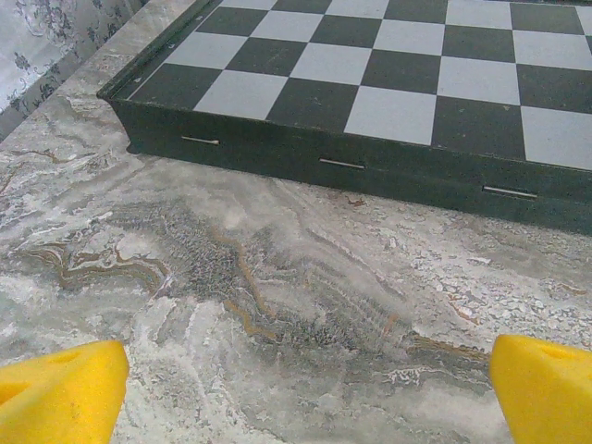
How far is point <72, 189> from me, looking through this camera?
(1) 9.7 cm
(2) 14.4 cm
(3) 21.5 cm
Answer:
3
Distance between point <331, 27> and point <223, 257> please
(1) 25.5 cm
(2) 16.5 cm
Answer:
2
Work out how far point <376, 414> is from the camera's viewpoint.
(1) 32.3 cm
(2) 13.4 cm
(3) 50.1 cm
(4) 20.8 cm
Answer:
2
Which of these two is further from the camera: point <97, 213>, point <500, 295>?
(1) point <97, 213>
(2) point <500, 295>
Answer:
1
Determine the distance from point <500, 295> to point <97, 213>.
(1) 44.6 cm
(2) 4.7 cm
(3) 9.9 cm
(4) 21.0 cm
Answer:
4
